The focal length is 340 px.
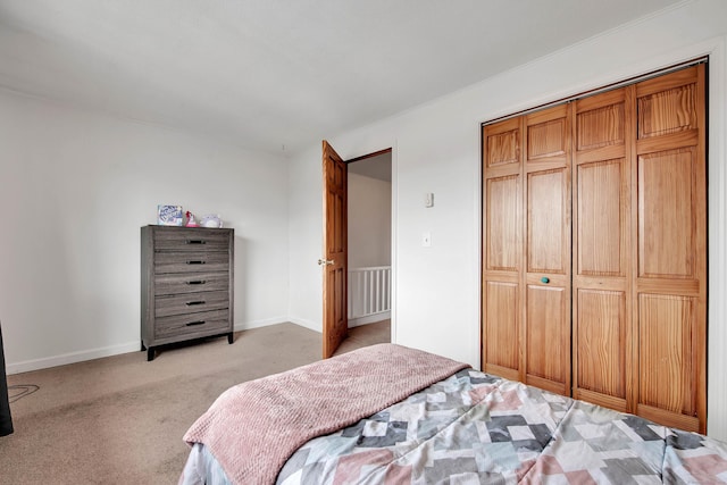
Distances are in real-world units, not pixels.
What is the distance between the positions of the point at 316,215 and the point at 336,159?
95 centimetres

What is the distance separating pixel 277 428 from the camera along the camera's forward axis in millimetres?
987

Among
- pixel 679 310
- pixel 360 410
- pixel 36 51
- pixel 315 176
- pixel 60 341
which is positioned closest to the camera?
pixel 360 410

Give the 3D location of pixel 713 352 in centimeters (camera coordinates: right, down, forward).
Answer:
(176, 55, 170)

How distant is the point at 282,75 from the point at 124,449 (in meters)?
2.57

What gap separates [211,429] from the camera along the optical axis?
1.13 meters

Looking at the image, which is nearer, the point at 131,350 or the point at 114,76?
the point at 114,76

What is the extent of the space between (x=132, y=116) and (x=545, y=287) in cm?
399

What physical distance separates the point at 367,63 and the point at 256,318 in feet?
11.0

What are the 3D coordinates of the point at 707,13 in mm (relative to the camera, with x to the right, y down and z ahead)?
(1760, -1176, 1733)

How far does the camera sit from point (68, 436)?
1.92 metres

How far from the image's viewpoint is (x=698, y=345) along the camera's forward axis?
175 centimetres

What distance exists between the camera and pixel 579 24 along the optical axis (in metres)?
1.96

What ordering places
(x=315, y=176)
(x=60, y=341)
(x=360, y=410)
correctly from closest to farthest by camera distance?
(x=360, y=410) < (x=60, y=341) < (x=315, y=176)

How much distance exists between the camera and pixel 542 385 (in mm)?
2307

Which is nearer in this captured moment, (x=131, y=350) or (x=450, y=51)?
(x=450, y=51)

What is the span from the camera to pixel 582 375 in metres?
2.13

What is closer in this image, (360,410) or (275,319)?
(360,410)

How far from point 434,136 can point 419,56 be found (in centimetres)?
78

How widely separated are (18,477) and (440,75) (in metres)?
3.36

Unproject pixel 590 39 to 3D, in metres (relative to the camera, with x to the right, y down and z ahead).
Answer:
(1.40, -1.26, 2.09)

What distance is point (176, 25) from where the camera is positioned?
6.46 feet

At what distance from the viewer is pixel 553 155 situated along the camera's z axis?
7.49 ft
